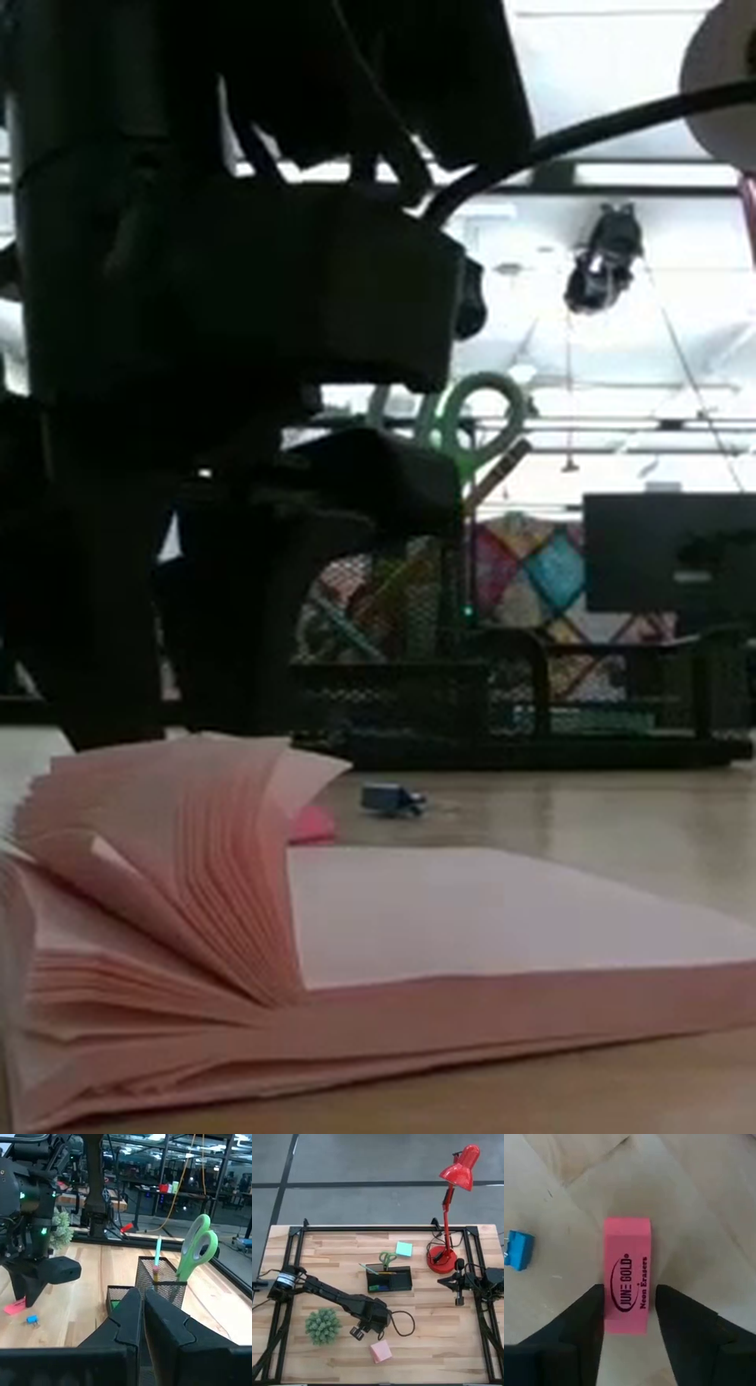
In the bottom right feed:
**Question:** What is the true length of the pink eraser seen at x=628, y=1268, not its size in pixels (cm)?
**Answer:** 5.1 cm.

**Question:** Please check if the pink eraser seen at x=628, y=1268's width goes beyond 4 cm. Reply YES or NO.
**Answer:** NO

